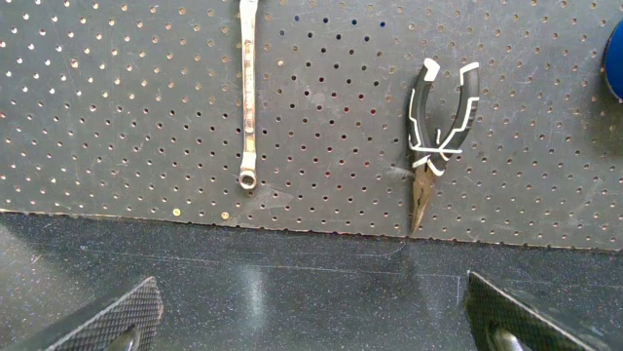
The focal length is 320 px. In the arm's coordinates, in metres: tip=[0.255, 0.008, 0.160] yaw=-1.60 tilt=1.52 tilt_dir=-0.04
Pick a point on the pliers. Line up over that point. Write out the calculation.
Pliers: pixel (433, 150)
Where the gripper would land: below the image
Offset right in the image ≈ 0.103 m
Offset up in the image ≈ 0.191 m
Image right, in the arm's axes = (cos(yaw), sin(yaw)) = (cos(-1.60), sin(-1.60)) = (-0.029, -1.000)
Image up, in the arm's axes = (-sin(yaw), cos(yaw)) = (1.000, -0.029)
Move = offset right * image right + offset up * image up = 0.103 * (-0.029, -1.000) + 0.191 * (1.000, -0.029) = (0.188, -0.109) m
New position = tip + move = (0.255, 0.008) + (0.188, -0.109) = (0.443, -0.101) m
Distance to move = sqrt(0.188^2 + (-0.109)^2) = 0.217 m
Already lined up (within 0.02 m)? 0.217 >= 0.02, so no
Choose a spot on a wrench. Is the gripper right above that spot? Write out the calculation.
Wrench: pixel (247, 179)
Where the gripper would land: below the image
Offset right in the image ≈ -0.065 m
Offset up in the image ≈ 0.211 m
Image right, in the arm's axes = (cos(yaw), sin(yaw)) = (cos(-1.60), sin(-1.60)) = (-0.029, -1.000)
Image up, in the arm's axes = (-sin(yaw), cos(yaw)) = (1.000, -0.029)
Move = offset right * image right + offset up * image up = -0.065 * (-0.029, -1.000) + 0.211 * (1.000, -0.029) = (0.213, 0.059) m
New position = tip + move = (0.255, 0.008) + (0.213, 0.059) = (0.468, 0.067) m
Distance to move = sqrt(0.213^2 + 0.059^2) = 0.221 m
Lined up (within 0.02 m)? 0.221 >= 0.02, so no
